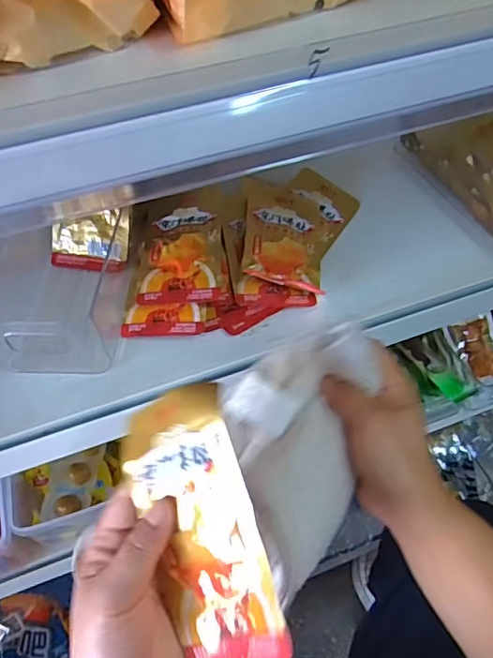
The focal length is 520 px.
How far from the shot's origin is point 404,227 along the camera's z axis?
1.875 feet

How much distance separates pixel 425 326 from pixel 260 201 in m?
0.21

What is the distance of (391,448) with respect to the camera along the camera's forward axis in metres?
0.34

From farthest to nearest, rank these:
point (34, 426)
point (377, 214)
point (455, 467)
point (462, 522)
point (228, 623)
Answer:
point (455, 467), point (377, 214), point (34, 426), point (462, 522), point (228, 623)

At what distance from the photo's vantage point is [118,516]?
0.31m

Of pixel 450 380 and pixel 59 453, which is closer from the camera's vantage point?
pixel 59 453

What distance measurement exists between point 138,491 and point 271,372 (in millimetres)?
125

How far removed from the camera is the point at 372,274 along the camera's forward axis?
52.9 cm

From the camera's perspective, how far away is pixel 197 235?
1.691ft

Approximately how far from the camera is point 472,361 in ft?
2.40

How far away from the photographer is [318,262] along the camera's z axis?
51.9 centimetres

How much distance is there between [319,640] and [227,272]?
811mm

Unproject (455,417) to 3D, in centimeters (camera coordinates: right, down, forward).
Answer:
(30.6, 12.9, 76.0)

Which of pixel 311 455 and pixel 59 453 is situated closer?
pixel 311 455

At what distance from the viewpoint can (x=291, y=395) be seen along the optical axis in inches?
14.61

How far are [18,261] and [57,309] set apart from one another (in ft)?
0.26

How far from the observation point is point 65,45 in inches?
10.73

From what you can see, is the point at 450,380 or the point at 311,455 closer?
the point at 311,455

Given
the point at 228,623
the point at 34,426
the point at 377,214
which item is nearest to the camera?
the point at 228,623

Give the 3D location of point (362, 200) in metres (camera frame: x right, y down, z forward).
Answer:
(0.132, -0.147, 0.594)

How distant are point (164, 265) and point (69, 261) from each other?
11.3cm

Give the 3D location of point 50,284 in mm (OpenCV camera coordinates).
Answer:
(-198, -45, 524)

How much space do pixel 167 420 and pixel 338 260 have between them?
303 millimetres
